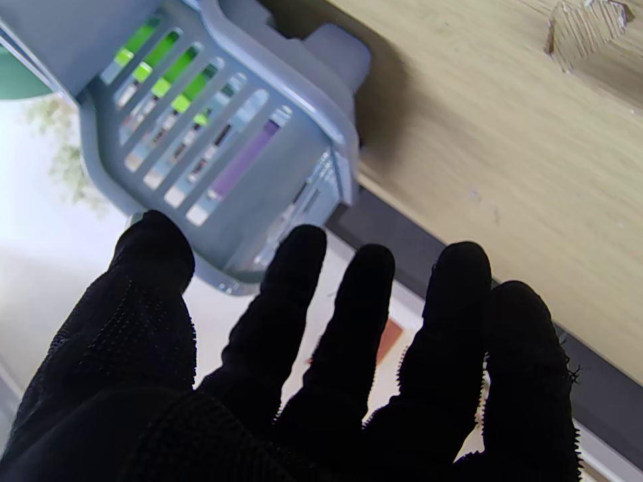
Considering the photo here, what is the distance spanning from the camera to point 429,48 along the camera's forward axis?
0.220 metres

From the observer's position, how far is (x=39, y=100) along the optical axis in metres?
0.799

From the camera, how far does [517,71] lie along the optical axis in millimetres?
193

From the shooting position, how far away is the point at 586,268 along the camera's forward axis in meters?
0.330

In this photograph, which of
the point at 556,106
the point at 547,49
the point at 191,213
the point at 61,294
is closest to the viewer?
the point at 547,49

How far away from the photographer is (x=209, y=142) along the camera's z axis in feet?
0.790

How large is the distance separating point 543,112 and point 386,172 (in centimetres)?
27.5

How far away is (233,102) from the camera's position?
0.245 metres

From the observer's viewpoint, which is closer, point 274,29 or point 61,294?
point 274,29

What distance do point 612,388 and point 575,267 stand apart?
12.02 inches

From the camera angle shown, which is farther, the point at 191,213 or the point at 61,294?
the point at 61,294

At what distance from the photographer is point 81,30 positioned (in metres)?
0.214

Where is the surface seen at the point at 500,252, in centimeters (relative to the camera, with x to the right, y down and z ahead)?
(20.7, 1.4, 44.2)

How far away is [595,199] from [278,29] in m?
0.275

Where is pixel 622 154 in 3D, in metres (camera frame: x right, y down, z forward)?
(0.151, -0.043, 0.194)

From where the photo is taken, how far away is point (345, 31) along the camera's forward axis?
0.260 meters

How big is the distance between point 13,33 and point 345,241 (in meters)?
0.532
